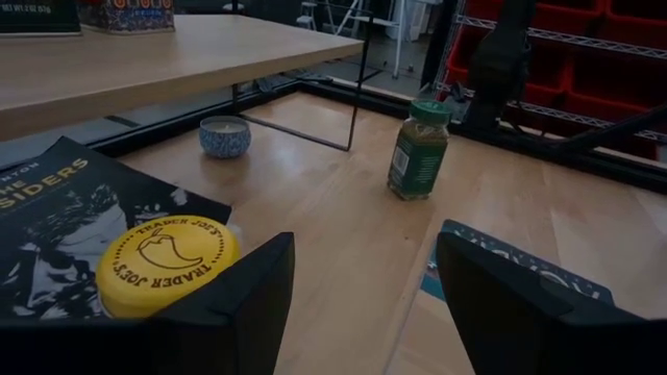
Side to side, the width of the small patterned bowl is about 6.1 cm.
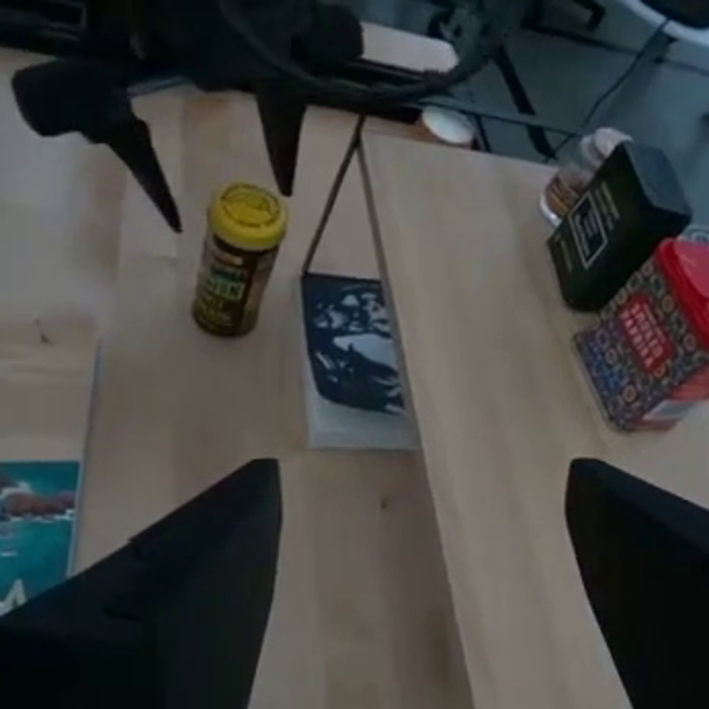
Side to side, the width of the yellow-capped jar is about 4.3 cm.
